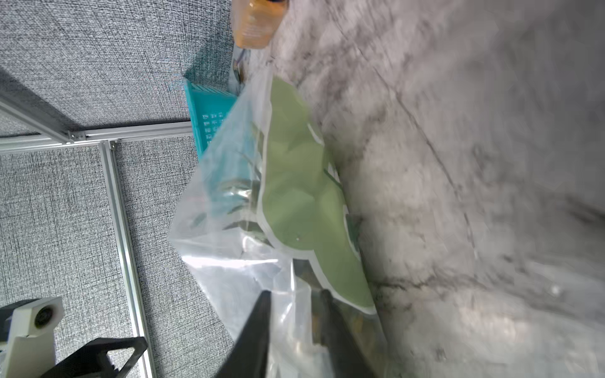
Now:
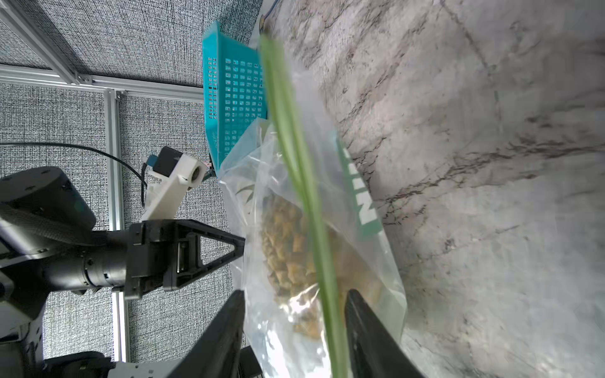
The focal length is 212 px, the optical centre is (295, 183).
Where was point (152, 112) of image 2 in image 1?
[148, 154]
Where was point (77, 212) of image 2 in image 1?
moved
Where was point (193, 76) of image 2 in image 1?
[182, 112]
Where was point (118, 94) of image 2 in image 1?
[112, 143]
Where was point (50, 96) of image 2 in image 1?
[48, 158]
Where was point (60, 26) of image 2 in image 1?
[45, 96]
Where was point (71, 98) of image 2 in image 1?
[68, 156]
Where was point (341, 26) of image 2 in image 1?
[306, 90]
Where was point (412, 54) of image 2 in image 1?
[376, 143]
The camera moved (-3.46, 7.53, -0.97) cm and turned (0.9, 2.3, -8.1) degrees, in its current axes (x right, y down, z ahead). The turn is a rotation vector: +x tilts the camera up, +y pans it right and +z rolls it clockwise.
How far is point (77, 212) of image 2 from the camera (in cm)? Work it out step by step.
In image 1: it moved, so can't triangulate
Estimated depth ≈ 19.6 cm
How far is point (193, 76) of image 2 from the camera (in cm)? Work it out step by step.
In image 1: (182, 112)
Lens distortion: small, but non-square pixels can throw off triangulation
Estimated depth ≈ 76.2 cm
